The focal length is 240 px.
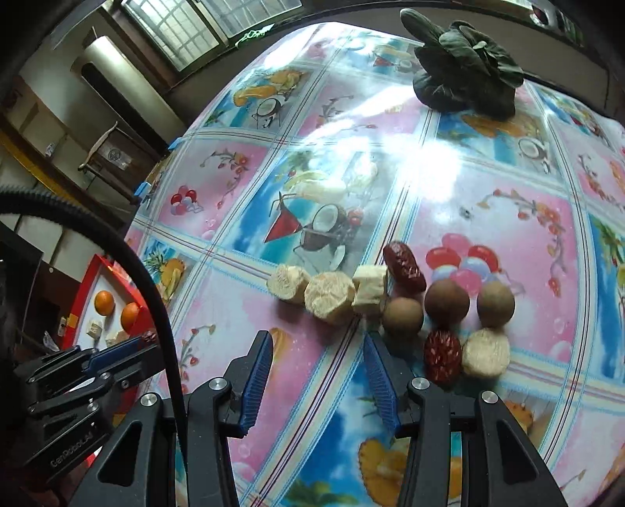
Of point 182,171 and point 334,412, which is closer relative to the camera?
point 334,412

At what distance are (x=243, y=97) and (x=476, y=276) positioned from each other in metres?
0.340

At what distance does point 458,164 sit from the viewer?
0.491ft

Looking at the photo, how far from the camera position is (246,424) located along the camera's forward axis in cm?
6.6

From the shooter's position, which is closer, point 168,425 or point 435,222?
point 168,425

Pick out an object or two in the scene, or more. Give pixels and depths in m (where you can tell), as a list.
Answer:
- banana chunks (329, 297): 0.125 m
- dark leafy green vegetable (464, 62)

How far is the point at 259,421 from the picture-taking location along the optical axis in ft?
0.422

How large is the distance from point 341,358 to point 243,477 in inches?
4.28

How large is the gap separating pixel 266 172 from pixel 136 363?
0.209 m

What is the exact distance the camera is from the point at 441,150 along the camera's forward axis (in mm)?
161

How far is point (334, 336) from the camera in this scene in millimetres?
135

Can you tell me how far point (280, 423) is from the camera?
0.408 feet

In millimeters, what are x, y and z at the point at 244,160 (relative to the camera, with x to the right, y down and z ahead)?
(-79, -133, 242)

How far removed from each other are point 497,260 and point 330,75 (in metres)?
0.297

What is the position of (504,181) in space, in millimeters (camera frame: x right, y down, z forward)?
(144, -73, 129)

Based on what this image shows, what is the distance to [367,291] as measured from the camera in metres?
0.116

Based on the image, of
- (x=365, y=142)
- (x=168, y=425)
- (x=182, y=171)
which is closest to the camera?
(x=168, y=425)

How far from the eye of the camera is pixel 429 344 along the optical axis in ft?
0.335
